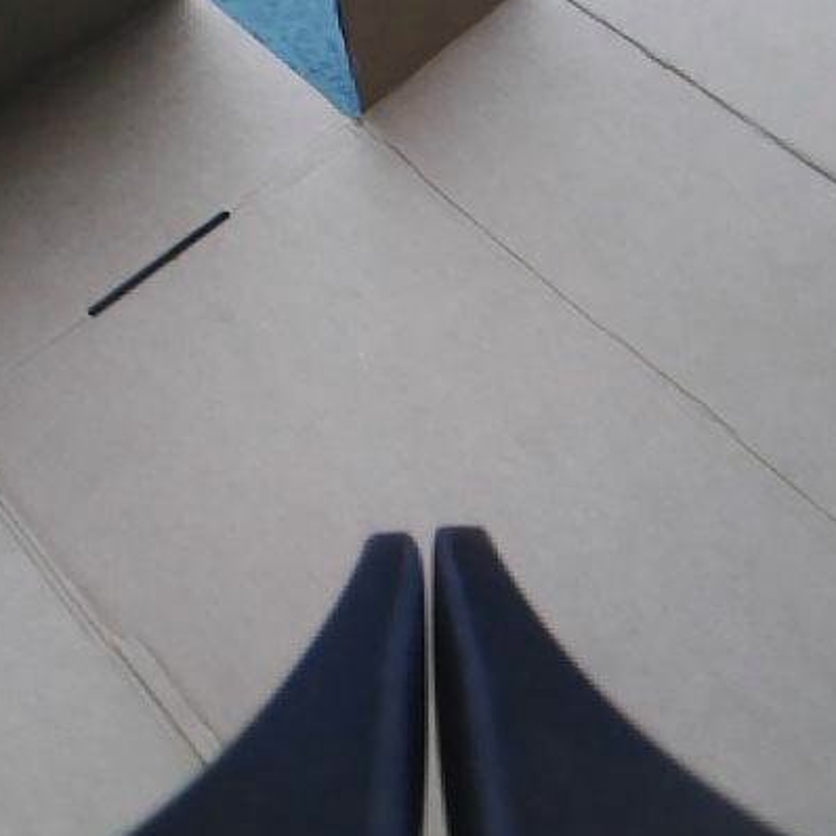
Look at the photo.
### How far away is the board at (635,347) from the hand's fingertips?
23.5 centimeters

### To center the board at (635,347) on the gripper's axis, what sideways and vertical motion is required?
7.3 centimeters to the right, 5.3 centimeters down

